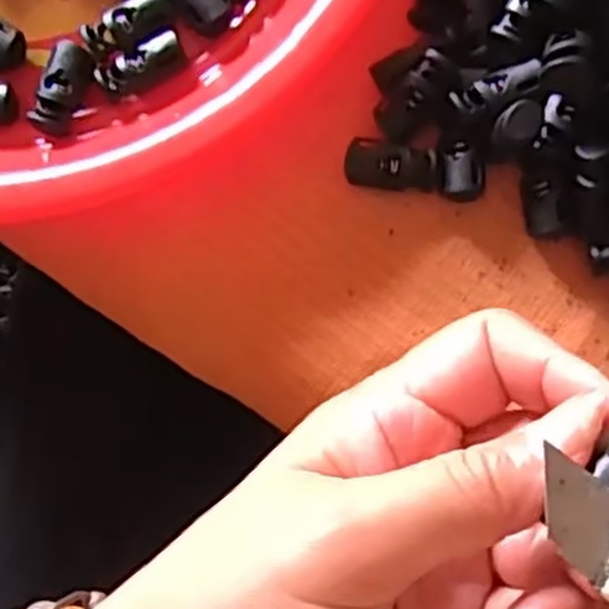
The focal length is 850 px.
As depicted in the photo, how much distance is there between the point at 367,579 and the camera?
0.511 ft

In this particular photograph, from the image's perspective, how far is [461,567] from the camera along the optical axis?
0.192m

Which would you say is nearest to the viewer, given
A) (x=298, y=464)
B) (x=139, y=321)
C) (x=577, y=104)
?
(x=298, y=464)

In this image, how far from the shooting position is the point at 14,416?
1.069 ft

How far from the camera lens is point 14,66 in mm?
269

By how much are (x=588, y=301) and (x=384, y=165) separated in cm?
7.3

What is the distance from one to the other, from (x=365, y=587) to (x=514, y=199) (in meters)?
0.141

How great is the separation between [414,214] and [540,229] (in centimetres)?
3.8

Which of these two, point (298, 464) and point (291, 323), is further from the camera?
point (291, 323)

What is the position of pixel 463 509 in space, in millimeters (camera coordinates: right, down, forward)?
(31, 40, 162)

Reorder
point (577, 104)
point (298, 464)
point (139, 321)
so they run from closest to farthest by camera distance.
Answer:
point (298, 464)
point (577, 104)
point (139, 321)

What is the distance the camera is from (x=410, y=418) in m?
0.187

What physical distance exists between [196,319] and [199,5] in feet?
0.309

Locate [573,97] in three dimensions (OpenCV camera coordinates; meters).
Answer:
(0.077, -0.059, 0.240)

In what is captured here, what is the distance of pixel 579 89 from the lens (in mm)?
240

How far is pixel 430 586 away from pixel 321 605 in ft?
0.148

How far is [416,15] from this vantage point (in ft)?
0.863

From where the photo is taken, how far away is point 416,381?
191mm

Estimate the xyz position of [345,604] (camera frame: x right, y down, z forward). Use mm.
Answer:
(8, 56, 155)

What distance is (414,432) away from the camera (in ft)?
0.611

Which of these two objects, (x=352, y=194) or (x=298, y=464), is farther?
(x=352, y=194)
